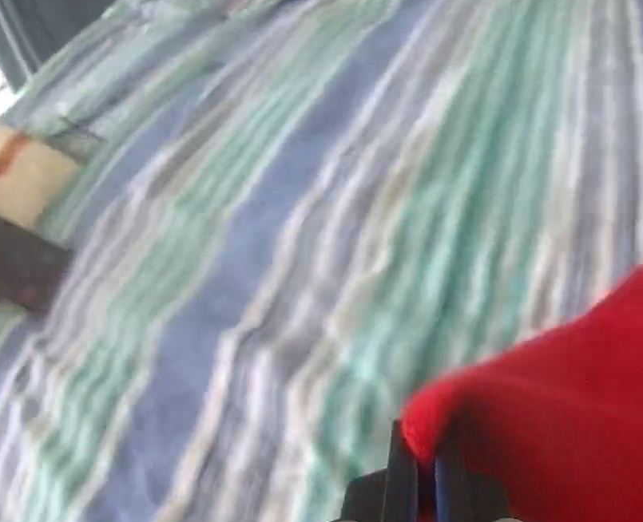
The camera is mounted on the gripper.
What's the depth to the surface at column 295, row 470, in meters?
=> 0.257 meters.
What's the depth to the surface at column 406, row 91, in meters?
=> 0.442 meters.
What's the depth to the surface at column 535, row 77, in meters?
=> 0.418 meters.
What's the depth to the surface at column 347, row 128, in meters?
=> 0.427 meters.
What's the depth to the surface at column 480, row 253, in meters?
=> 0.311 meters.
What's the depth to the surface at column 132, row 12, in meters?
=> 0.844 meters.
